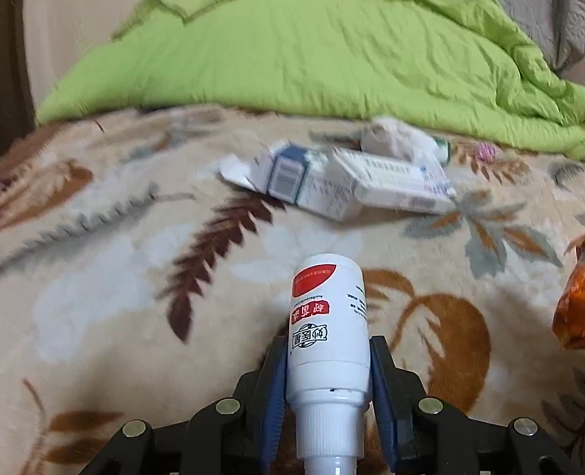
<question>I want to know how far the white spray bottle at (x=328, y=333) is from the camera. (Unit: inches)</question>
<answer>The camera is 3.9 inches from the white spray bottle at (x=328, y=333).</answer>
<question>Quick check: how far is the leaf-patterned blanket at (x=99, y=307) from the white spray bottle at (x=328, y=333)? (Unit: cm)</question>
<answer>Somewhere around 14.4 centimeters.</answer>
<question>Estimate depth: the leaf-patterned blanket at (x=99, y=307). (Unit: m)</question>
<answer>About 0.162 meters.</answer>
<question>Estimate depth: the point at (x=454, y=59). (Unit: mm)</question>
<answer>Looks like 515 millimeters.</answer>
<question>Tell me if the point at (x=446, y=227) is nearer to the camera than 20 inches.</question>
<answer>Yes</answer>
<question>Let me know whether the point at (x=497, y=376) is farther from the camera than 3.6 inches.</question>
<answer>Yes</answer>
